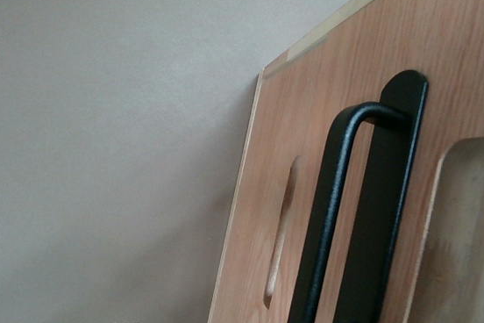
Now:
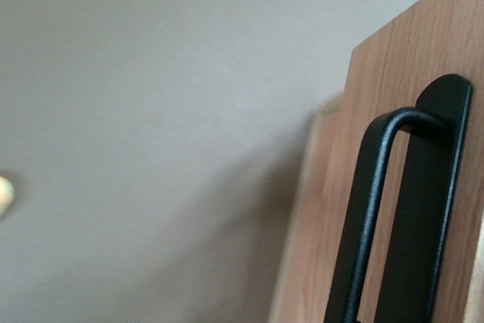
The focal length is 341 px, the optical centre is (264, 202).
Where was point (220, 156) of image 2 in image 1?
[159, 124]
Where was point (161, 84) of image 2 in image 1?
[91, 48]
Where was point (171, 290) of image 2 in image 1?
[112, 260]
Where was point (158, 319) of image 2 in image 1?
[100, 289]
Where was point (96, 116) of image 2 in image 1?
[19, 81]
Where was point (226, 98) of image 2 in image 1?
[163, 63]
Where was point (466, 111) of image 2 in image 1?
moved
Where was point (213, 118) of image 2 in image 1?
[150, 84]
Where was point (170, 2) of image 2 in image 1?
out of view
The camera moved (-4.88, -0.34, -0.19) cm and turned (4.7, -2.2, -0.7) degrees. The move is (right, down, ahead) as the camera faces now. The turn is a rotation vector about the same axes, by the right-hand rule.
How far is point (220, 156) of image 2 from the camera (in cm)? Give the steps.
Same point in image 1: (159, 124)
Lens distortion: small
Corrected for the turn = (159, 124) rotated by (-4.7, 2.2, 0.7) degrees = (175, 152)
Parallax in x = 175 − 220 = -45 px
Pixels from centre = 175 − 264 = -89 px
Depth = (focal length × move right − pixels from centre × move ahead) ÷ parallax = (341 × (-4.88) − (-89) × (-0.19)) ÷ (-45) = (-1664.08 − 16.91) ÷ (-45) = -1680.99 ÷ (-45) = 37.4 cm
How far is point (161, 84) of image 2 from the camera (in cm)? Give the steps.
Same point in image 1: (91, 48)
Lens distortion: small
Corrected for the turn = (91, 48) rotated by (-4.7, 2.2, 0.7) degrees = (114, 81)
Parallax in x = 114 − 161 = -47 px
Pixels from centre = 114 − 264 = -150 px
Depth = (focal length × move right − pixels from centre × move ahead) ÷ parallax = (341 × (-4.88) − (-150) × (-0.19)) ÷ (-47) = (-1664.08 − 28.5) ÷ (-47) = -1692.58 ÷ (-47) = 36.0 cm
